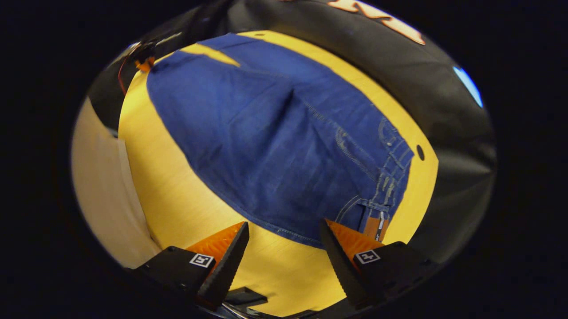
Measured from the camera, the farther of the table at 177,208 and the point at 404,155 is the point at 404,155.
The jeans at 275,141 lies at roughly 21 cm from the camera.
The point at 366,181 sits 22 cm from the camera.
